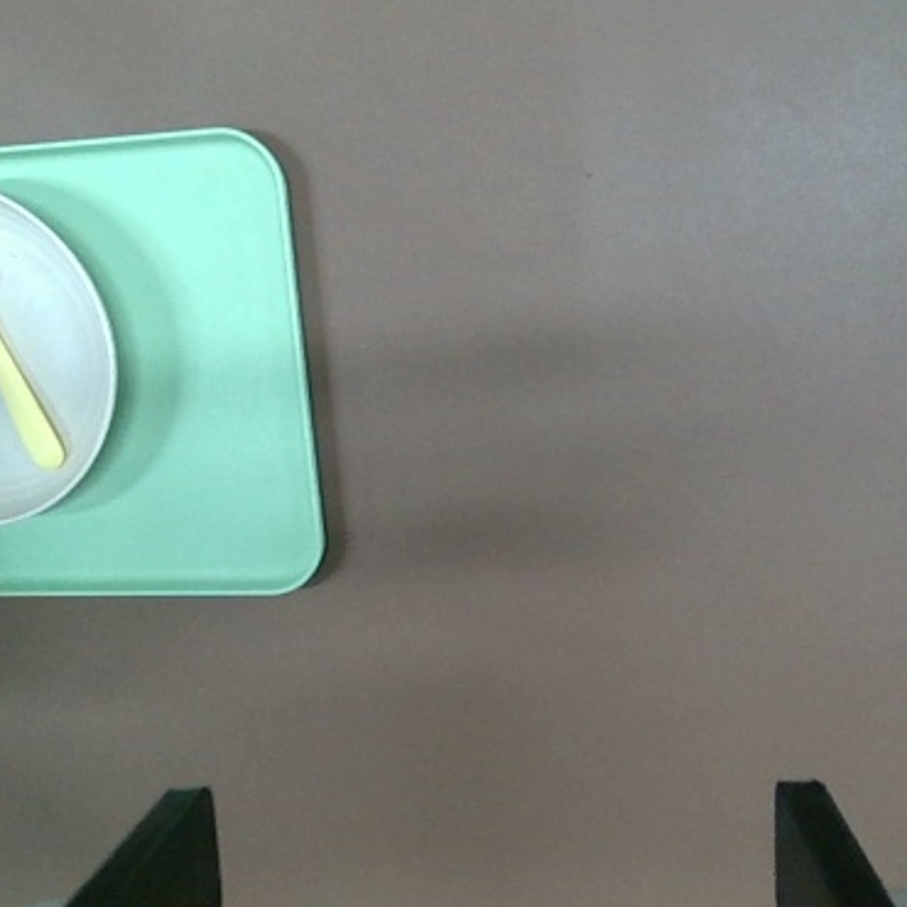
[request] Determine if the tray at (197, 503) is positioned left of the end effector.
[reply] Yes
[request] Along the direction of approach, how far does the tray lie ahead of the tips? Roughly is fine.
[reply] 40 centimeters
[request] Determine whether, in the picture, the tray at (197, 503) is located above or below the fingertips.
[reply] Above
